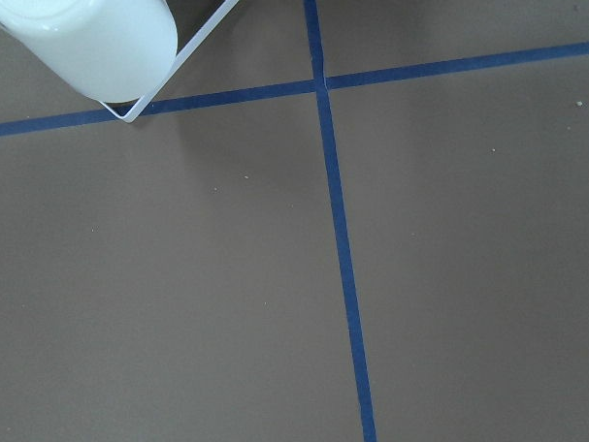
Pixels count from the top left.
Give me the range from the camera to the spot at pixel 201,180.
13.8in

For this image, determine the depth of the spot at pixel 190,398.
13.8in

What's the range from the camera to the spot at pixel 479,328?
13.8in

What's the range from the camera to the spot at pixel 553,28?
13.7in

